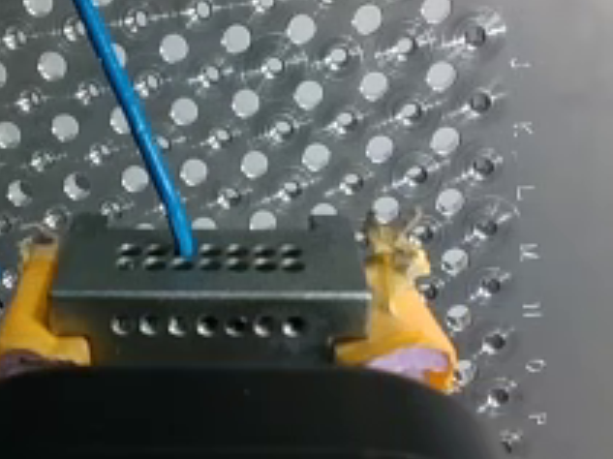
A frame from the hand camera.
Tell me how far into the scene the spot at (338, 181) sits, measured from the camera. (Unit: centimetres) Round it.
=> It's about 29 cm away.
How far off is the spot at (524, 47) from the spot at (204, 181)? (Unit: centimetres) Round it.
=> About 11 cm.
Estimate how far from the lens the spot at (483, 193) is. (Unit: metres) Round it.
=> Estimated at 0.29 m.
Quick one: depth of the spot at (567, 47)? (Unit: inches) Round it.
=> Maybe 11 in.
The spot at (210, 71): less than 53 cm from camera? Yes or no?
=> Yes
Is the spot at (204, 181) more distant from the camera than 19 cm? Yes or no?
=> Yes
